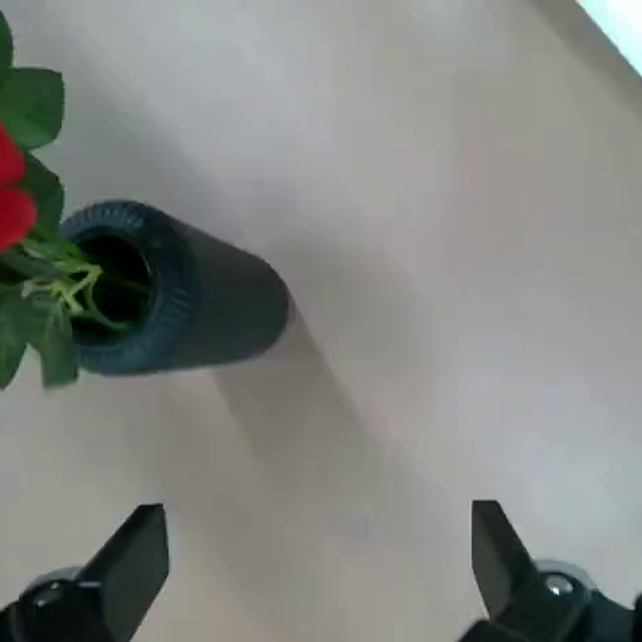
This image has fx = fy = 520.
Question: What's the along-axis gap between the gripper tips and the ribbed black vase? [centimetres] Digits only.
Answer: 17.3

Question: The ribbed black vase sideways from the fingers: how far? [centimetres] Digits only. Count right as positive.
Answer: -7.9

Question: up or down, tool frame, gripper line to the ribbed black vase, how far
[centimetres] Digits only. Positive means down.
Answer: -4.5

